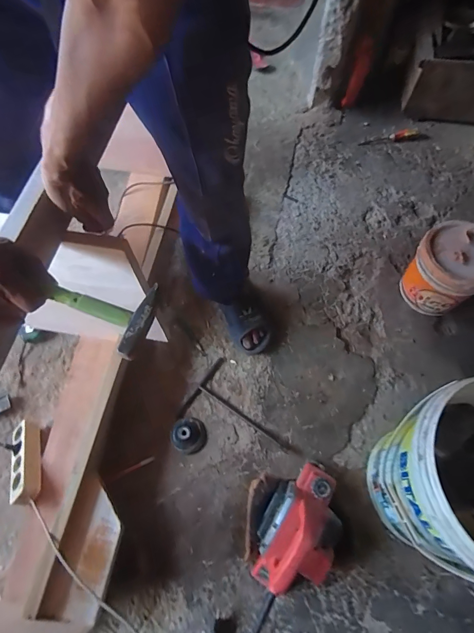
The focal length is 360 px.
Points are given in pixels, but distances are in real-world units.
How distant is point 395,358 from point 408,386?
81 mm

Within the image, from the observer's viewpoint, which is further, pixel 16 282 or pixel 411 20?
pixel 411 20

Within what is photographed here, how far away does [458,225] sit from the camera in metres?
0.918

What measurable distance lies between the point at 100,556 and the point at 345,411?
63.8cm

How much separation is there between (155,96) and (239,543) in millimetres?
868

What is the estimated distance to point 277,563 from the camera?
0.700 m

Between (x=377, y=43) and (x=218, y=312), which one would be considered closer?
(x=218, y=312)

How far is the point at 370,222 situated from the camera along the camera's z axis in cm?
119.3

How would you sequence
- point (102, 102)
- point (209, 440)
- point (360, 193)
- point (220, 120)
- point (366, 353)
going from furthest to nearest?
point (360, 193)
point (366, 353)
point (209, 440)
point (220, 120)
point (102, 102)

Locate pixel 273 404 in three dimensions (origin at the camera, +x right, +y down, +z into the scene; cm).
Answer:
(9.6, 22.9, 92.8)

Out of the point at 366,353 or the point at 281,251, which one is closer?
the point at 366,353

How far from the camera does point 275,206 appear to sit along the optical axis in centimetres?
121.0

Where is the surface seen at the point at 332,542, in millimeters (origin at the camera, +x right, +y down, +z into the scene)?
(203, 479, 757)

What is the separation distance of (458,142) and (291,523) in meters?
1.426

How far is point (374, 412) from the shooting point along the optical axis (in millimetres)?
929

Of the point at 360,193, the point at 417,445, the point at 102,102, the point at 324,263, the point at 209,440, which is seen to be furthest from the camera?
the point at 360,193

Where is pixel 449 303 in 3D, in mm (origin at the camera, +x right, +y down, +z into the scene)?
(572, -34, 960)

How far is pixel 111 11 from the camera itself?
0.951 feet

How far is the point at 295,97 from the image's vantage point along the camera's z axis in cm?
145.9

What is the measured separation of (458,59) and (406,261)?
74.6 cm

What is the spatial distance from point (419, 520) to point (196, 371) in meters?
0.594

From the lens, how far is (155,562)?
2.577 feet

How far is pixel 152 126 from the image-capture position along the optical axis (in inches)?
21.20
